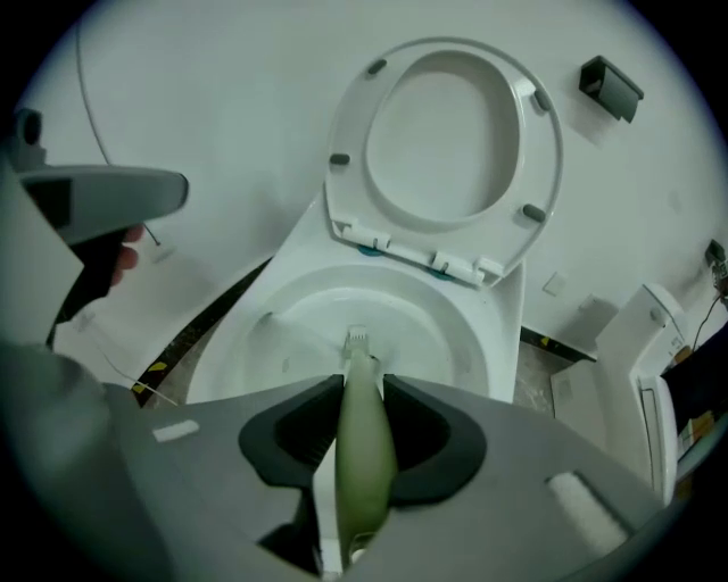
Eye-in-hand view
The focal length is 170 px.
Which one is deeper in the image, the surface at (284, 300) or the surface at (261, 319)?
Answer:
The surface at (284, 300).
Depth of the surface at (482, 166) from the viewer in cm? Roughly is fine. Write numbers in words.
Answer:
Nineteen centimetres.
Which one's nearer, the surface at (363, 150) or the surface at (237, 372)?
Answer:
The surface at (237, 372).
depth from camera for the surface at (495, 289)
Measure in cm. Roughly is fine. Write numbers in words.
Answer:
Twenty-five centimetres.
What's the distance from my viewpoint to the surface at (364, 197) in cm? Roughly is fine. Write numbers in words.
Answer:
Twenty-seven centimetres.
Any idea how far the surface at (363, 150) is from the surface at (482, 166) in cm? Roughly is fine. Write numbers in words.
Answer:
Nineteen centimetres.
